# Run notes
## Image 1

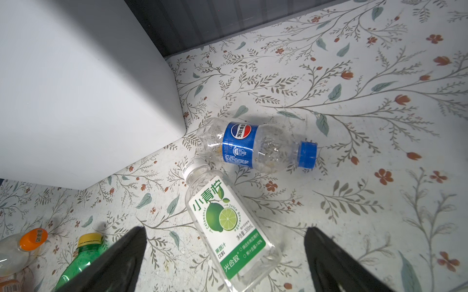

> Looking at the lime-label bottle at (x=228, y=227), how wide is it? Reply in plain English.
Side to side, the width of the lime-label bottle at (x=228, y=227) is about 2.4 inches.
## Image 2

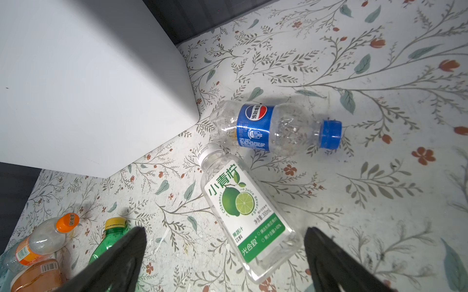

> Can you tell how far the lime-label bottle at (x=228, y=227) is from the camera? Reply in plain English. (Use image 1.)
The depth of the lime-label bottle at (x=228, y=227) is 7.3 inches.
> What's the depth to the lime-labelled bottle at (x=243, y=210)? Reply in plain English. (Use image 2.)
The z-distance from the camera to the lime-labelled bottle at (x=243, y=210) is 7.2 inches.
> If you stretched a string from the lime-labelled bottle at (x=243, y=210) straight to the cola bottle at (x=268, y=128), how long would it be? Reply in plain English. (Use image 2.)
Going straight from the lime-labelled bottle at (x=243, y=210) to the cola bottle at (x=268, y=128) covers 3.6 inches.
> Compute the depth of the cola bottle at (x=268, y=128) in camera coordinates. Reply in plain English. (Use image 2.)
The cola bottle at (x=268, y=128) is at a depth of 7.4 inches.
